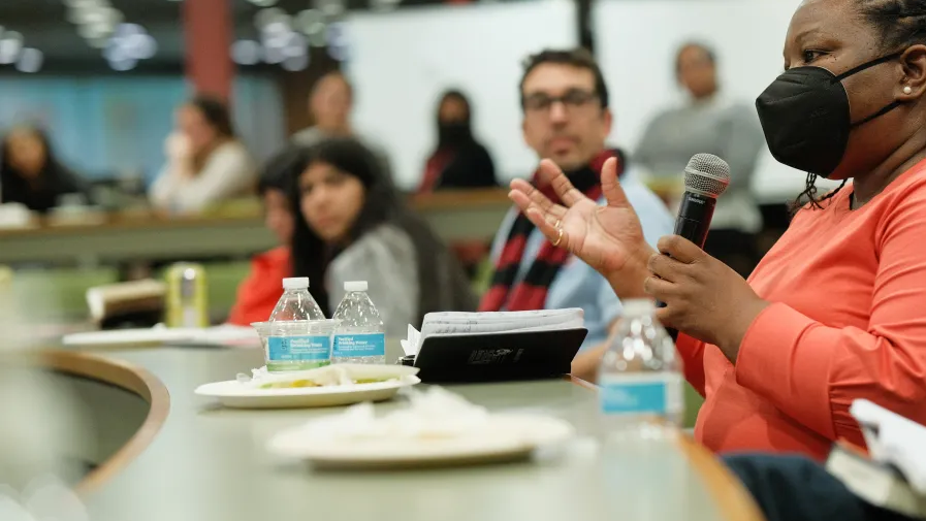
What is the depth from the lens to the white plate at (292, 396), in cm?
164.7
